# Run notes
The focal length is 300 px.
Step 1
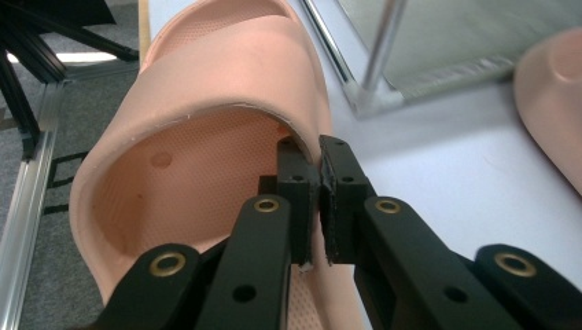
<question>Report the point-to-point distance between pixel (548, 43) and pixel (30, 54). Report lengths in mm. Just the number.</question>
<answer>1380</answer>
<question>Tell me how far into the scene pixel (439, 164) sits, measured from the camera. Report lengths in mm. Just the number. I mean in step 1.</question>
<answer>197</answer>
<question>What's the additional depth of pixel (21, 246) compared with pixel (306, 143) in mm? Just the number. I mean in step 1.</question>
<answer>712</answer>
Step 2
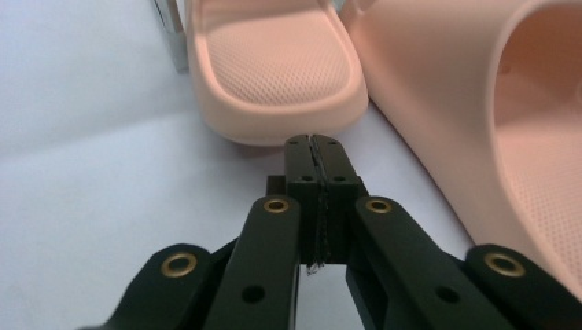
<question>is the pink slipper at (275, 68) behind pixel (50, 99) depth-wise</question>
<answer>No</answer>
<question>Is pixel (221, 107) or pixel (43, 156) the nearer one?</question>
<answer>pixel (221, 107)</answer>
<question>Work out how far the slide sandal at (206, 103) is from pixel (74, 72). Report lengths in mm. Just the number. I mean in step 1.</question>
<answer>1369</answer>
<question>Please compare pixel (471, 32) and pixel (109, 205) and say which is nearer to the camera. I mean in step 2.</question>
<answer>pixel (471, 32)</answer>
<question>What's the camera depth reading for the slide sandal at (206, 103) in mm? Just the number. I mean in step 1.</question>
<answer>91</answer>
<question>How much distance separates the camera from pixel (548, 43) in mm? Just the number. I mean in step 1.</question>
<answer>197</answer>
